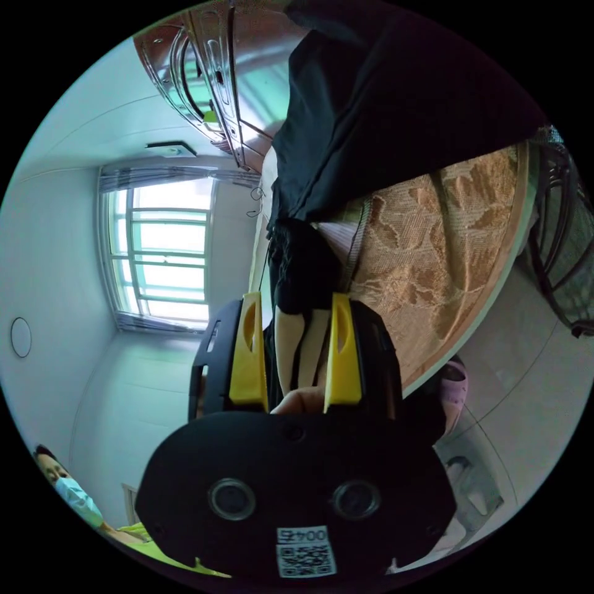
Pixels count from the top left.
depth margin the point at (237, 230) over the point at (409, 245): 8.0 feet
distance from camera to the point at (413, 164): 0.4 feet
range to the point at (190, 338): 11.2 feet
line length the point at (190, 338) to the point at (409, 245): 13.9 feet
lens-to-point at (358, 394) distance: 0.2 feet
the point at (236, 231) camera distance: 8.5 feet
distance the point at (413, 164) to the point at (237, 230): 9.6 feet
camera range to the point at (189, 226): 7.9 feet
